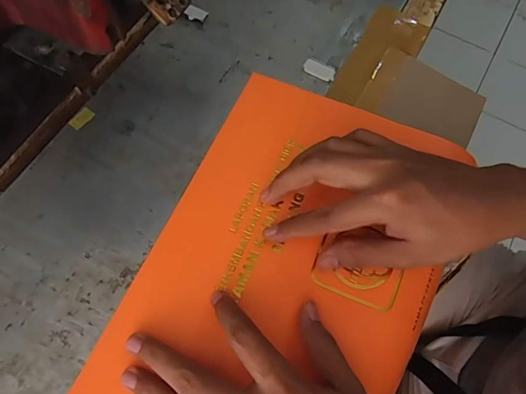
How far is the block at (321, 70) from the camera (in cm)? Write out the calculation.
Opposite edges: (303, 64), (334, 76)
True span ~ 3.1 cm
Span in the image = sqrt((334 - 303)**2 + (76 - 64)**2) = 33 px
Focal length ~ 400 px
Depth = focal length * true span / span in the image = 400 * 3.1 / 33 = 37.6 cm
